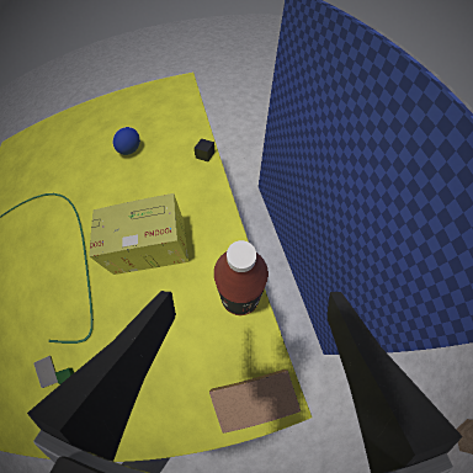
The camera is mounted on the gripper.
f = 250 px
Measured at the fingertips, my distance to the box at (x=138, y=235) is 304 mm.
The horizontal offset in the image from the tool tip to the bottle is 20 mm left.
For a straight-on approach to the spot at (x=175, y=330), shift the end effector 149 mm left and 196 mm down.
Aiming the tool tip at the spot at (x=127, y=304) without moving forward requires 247 mm left and 161 mm down.
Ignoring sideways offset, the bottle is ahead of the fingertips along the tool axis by 135 mm.
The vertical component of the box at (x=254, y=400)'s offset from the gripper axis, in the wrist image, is 264 mm down.
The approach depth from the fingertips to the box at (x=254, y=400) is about 135 mm.
